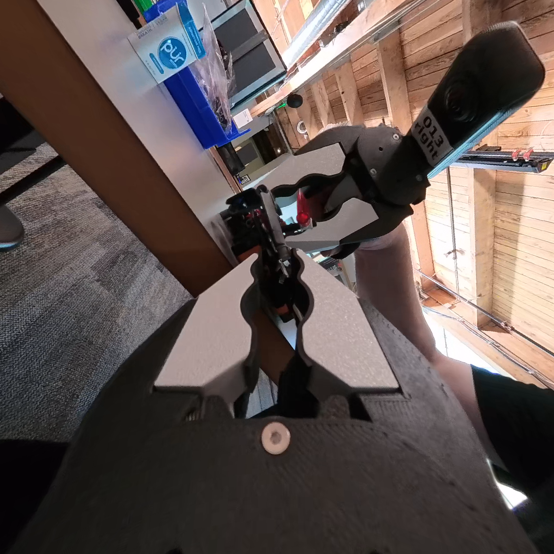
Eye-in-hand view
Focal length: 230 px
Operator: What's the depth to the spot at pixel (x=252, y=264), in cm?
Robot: 11.7 centimetres
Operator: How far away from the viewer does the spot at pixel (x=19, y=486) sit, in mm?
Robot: 292 millimetres
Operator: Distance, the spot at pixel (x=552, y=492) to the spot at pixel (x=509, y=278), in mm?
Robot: 4421 millimetres
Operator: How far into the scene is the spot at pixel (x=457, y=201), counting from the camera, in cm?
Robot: 347.7 centimetres
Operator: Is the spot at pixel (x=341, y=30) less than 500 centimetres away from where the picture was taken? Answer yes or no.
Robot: yes
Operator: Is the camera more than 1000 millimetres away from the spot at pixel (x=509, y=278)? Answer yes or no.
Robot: yes
